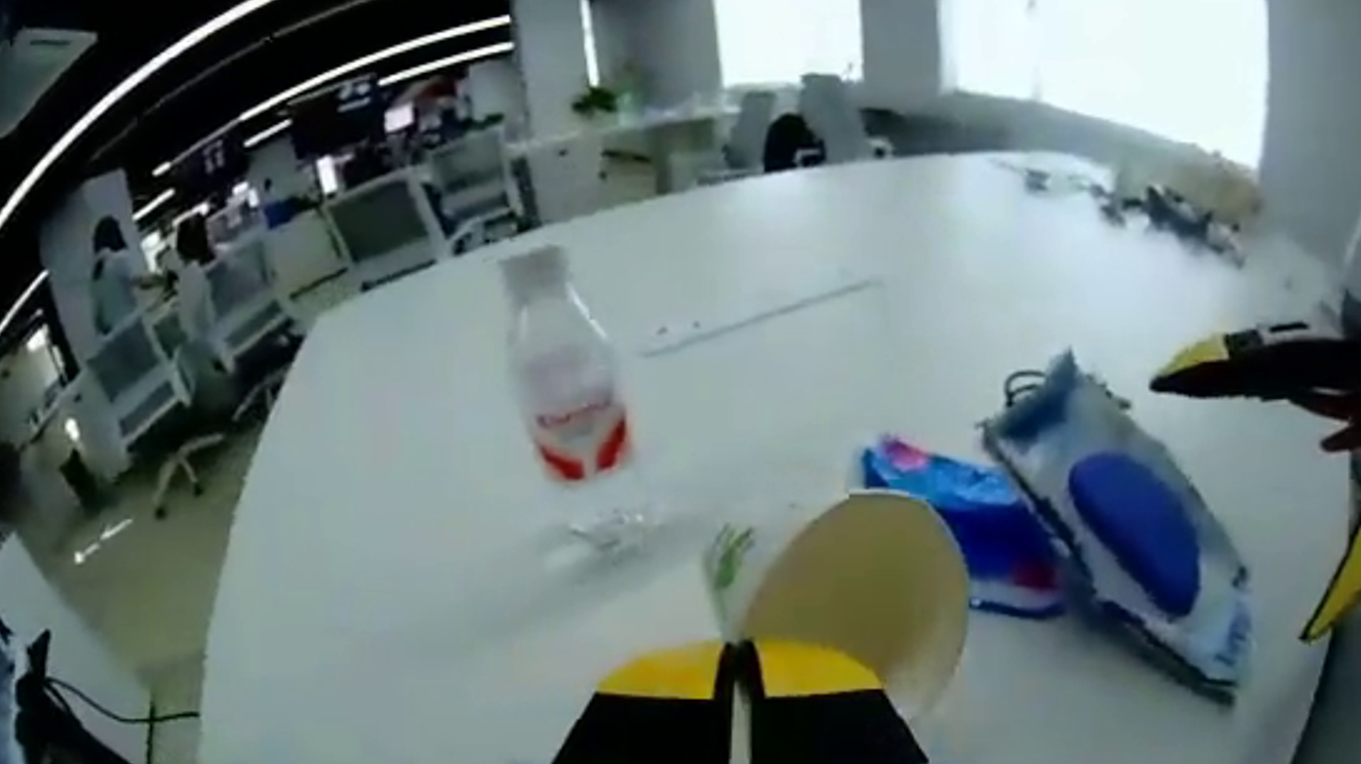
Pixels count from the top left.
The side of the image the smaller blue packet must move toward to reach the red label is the left.
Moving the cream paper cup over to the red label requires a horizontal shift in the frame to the left.
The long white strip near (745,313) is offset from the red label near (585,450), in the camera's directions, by 3in right, 5in up and 11in forward.
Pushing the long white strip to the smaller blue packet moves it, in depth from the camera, closer
